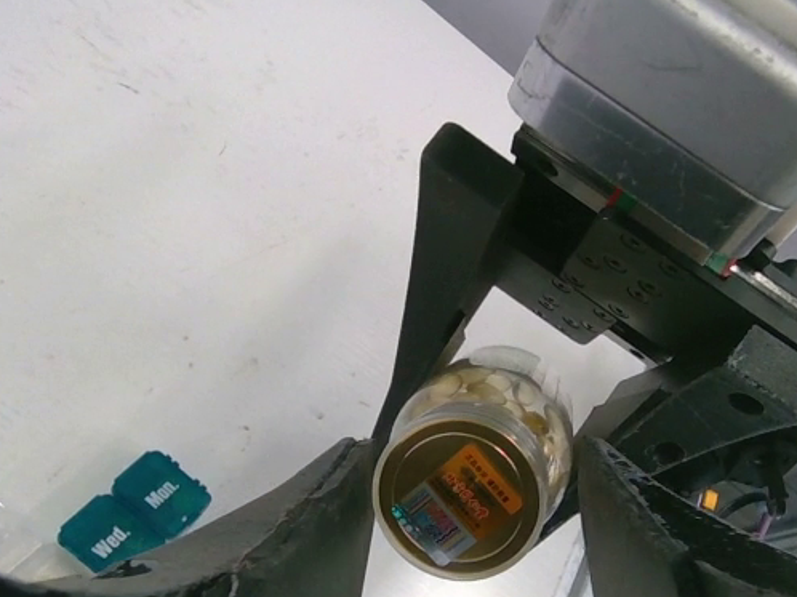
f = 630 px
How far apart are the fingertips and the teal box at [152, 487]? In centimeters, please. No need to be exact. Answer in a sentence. Measured at the fingertips, my distance to the teal box at [152, 487] is 22 cm.
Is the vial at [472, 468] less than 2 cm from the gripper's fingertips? yep
